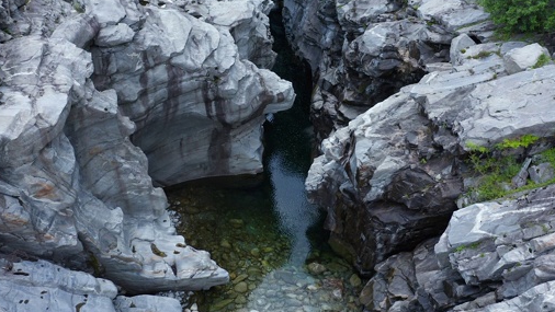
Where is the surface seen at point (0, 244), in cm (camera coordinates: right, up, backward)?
(-832, -267, -1798)

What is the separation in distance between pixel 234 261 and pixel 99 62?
9575 millimetres

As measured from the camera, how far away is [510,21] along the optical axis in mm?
22805

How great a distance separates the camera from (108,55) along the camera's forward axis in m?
23.1

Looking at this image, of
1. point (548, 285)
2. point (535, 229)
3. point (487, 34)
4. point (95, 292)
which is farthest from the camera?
point (487, 34)

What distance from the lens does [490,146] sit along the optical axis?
19162mm

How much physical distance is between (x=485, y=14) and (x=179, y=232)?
16.4m

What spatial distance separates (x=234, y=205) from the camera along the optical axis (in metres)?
27.9

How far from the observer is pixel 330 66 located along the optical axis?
116 ft

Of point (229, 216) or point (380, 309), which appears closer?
point (380, 309)

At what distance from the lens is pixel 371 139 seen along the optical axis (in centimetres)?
2197

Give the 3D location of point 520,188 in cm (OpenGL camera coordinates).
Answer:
(740, -100, -1794)

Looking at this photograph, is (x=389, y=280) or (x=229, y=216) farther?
(x=229, y=216)

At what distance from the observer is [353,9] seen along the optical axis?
101ft

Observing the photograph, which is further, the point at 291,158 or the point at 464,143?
the point at 291,158

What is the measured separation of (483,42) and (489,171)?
24.2 feet

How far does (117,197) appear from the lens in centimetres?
2314

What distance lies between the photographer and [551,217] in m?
16.6

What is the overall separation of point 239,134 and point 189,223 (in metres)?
5.43

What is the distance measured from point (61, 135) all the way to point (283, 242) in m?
10.8

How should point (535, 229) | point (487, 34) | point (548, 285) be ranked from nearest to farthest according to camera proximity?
point (548, 285) < point (535, 229) < point (487, 34)

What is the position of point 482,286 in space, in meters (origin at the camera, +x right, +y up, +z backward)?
(5.84, -3.72, -16.90)

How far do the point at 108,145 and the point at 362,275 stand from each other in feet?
36.7
